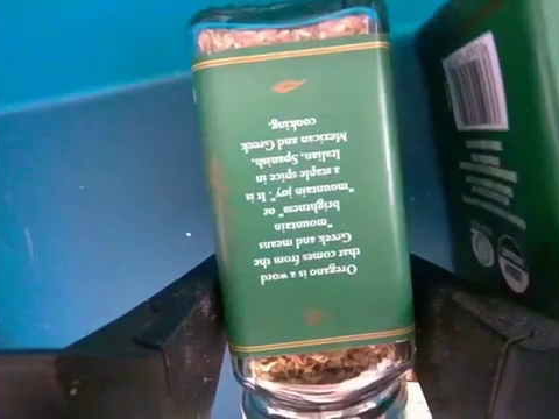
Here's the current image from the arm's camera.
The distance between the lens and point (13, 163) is 13.0 cm.
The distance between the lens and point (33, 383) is 3.6 cm.
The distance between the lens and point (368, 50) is 7.3 cm.
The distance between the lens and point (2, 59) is 12.4 cm.
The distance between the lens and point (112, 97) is 12.3 cm.
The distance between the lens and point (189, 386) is 7.0 cm.
